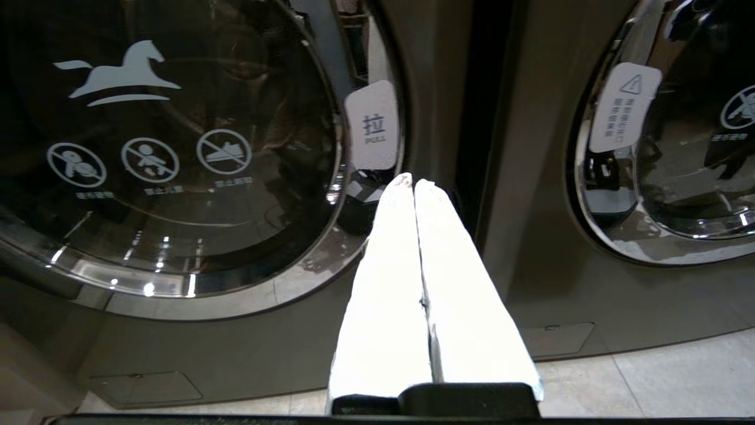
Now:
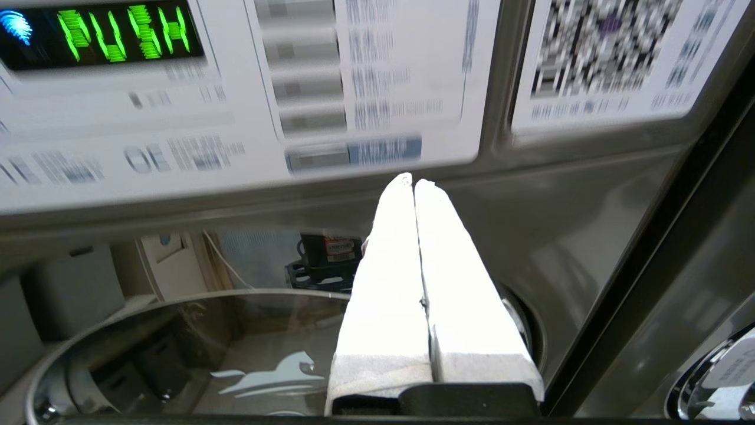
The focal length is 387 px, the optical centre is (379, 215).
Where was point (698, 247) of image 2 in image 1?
out of view
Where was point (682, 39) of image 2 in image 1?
out of view
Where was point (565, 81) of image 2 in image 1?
out of view
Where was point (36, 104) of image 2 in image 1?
out of view
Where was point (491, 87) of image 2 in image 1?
out of view
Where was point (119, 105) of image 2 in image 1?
out of view
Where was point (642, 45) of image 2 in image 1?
out of view
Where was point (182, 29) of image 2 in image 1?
out of view
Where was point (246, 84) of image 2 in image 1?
out of view
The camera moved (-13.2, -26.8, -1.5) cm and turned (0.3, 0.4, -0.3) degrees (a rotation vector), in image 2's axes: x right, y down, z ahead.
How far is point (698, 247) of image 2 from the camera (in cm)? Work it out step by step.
In image 1: out of view, so can't triangulate
Estimated depth ≈ 32.4 cm
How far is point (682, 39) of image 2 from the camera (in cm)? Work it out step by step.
In image 1: out of view, so can't triangulate
Estimated depth ≈ 17.9 cm
